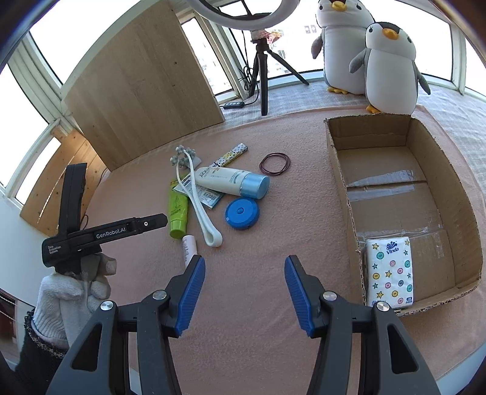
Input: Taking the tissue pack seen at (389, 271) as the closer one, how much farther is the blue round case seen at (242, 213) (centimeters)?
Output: 13.2 cm
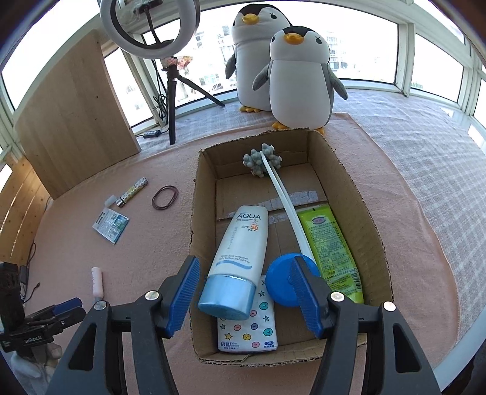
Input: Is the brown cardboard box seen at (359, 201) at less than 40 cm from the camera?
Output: yes
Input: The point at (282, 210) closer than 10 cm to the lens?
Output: no
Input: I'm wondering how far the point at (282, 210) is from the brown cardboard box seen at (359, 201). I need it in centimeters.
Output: 10.3 cm
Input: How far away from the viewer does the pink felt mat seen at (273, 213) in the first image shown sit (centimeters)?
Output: 26.3 cm
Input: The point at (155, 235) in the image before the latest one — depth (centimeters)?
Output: 33.0 cm
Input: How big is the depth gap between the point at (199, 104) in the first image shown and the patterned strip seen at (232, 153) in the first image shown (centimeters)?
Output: 7.4 cm
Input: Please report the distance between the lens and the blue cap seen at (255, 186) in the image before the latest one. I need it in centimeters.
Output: 26.4 cm
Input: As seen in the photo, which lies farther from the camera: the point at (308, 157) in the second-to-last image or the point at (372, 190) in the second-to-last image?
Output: the point at (308, 157) in the second-to-last image
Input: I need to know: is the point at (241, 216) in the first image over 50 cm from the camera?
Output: no
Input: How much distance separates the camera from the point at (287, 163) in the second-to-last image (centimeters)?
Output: 29.8 cm
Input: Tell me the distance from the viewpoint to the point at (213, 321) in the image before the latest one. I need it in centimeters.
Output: 21.1 cm
